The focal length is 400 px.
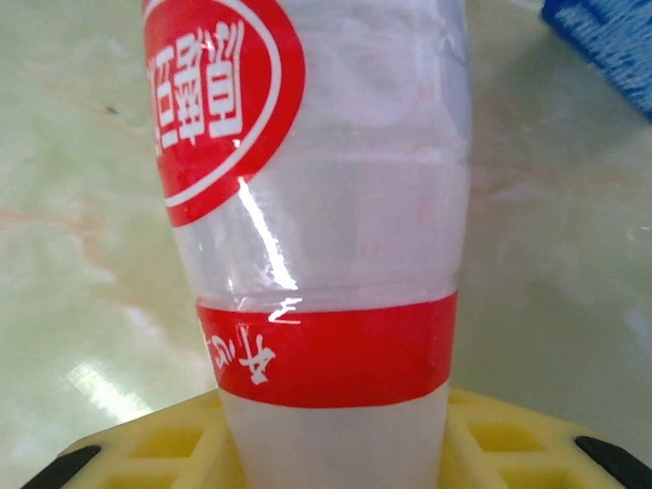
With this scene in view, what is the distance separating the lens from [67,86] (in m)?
0.134

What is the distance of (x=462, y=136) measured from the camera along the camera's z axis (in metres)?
0.062

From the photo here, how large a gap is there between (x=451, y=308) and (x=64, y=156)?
0.134m

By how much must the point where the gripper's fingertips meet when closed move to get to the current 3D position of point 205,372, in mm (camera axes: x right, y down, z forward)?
(-39, 2, 26)

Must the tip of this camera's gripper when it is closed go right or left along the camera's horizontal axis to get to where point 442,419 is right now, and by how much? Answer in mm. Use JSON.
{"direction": "right", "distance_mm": 17}

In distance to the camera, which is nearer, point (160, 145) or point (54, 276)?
point (160, 145)

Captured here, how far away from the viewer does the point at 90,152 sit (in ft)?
0.428

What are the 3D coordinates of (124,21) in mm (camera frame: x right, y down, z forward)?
(-70, -76, 134)

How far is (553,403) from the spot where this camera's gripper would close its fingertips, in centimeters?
6.2

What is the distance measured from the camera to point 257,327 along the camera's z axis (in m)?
0.056

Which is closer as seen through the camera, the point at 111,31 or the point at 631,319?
the point at 631,319

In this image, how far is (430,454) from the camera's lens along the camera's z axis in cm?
6.4

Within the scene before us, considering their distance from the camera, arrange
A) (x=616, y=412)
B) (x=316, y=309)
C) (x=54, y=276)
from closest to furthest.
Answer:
(x=316, y=309)
(x=616, y=412)
(x=54, y=276)

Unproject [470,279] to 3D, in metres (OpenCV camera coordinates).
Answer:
(0.040, 0.010, 0.113)

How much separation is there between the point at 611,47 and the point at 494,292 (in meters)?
0.066

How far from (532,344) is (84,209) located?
0.144 m

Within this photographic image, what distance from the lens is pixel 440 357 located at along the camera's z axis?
6.2cm

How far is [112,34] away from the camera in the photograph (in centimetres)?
13.4

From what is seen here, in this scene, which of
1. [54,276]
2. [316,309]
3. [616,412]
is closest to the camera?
[316,309]

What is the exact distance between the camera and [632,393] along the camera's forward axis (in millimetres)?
106

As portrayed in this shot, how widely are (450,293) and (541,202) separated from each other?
0.226 feet

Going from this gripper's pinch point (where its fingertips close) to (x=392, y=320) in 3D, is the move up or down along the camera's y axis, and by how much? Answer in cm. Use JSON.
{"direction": "up", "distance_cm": 2.6}

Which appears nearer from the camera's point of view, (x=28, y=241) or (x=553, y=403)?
(x=553, y=403)

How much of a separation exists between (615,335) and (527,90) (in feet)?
0.244

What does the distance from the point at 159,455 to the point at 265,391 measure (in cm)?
3.0

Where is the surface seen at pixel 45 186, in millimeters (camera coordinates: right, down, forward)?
(-95, -19, 131)

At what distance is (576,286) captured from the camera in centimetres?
11.0
